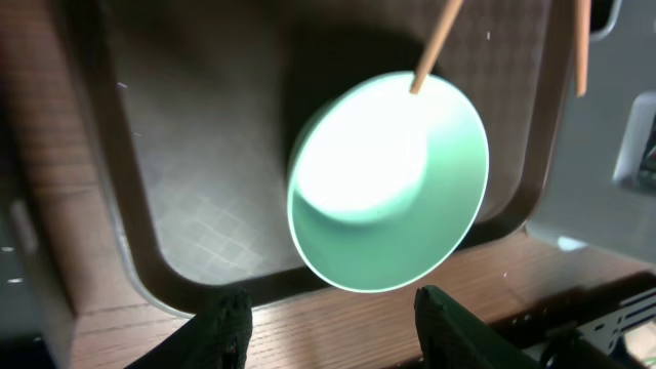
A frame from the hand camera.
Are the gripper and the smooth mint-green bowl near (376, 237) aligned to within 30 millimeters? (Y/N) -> N
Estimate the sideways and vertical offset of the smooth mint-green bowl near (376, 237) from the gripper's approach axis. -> 31 millimeters to the right; 56 millimeters down
